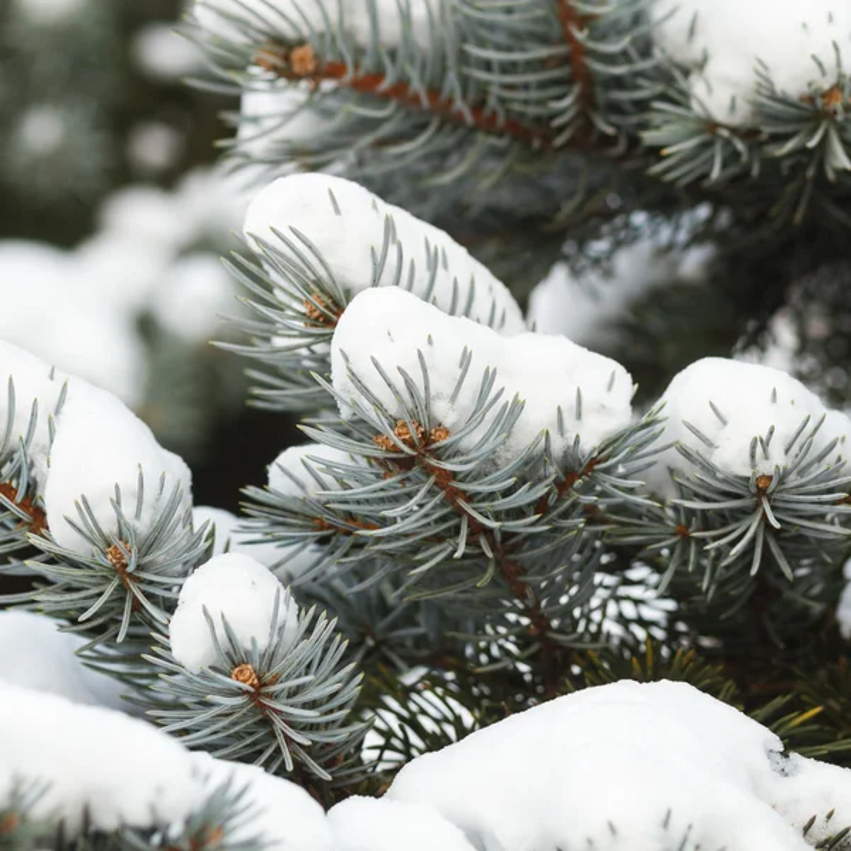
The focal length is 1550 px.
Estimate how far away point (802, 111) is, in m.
0.43
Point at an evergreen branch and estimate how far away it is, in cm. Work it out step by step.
Position in the image: (392, 92)
Edge pixels: (261, 53), (548, 141)
Apparent span = √((548 - 261)² + (141 - 53)²) = 300 px
True span ≈ 9.0 cm
Depth = focal length × true span / apparent span = 1550 × 9.0 / 300 = 46.5 cm
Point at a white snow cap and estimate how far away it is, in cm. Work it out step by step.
Position in the image: (512, 363)
Edge pixels: (336, 332), (629, 412)
Apparent span = √((629 - 336)² + (412 - 332)²) = 304 px
True span ≈ 7.3 cm
Depth = focal length × true span / apparent span = 1550 × 7.3 / 304 = 37.2 cm
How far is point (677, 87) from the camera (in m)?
0.45
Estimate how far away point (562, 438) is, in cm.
37.8
